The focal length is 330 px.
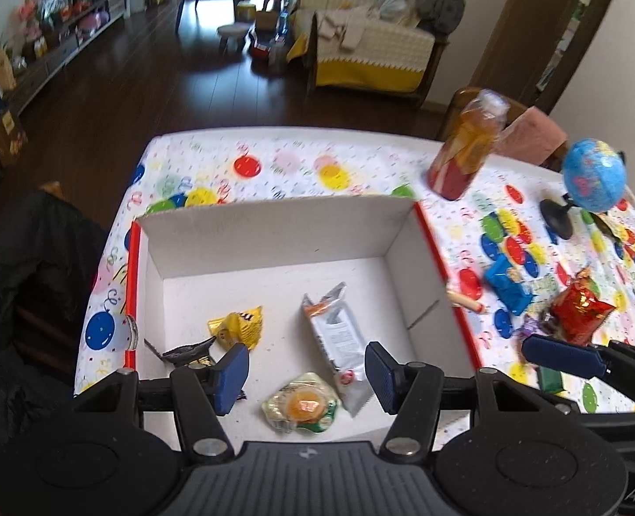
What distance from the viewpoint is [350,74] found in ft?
5.64

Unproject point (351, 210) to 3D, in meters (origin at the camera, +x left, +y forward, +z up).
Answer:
(-0.033, 0.321, 0.047)

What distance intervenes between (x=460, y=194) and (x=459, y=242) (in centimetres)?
8.7

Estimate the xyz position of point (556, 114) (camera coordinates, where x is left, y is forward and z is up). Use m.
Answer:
(-0.968, 0.974, 0.590)

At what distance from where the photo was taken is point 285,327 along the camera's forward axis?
33.7 cm

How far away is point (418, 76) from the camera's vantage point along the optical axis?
1727mm

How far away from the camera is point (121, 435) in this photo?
5.4 cm

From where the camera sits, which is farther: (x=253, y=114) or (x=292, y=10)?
(x=292, y=10)

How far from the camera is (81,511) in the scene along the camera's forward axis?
3.1 cm

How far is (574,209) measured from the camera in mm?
565

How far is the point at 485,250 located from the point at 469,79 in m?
2.05

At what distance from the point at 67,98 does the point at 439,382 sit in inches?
105.07

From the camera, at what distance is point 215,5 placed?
9.355 ft

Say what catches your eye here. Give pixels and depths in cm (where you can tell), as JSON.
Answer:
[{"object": "silver packet", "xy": [337, 334], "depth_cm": 31.9}, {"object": "yellow candy bag", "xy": [238, 328], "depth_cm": 29.0}, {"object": "red foil bag", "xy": [580, 312], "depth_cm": 33.3}, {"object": "small globe", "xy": [593, 181]}, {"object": "black packet", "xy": [188, 354], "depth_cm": 27.9}, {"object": "cardboard box", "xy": [275, 229], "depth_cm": 32.0}]

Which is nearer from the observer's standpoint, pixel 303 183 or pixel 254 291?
pixel 254 291

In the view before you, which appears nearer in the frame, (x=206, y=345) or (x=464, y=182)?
(x=206, y=345)

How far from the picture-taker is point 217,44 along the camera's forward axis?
2249 millimetres

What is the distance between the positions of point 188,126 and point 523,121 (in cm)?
156.4
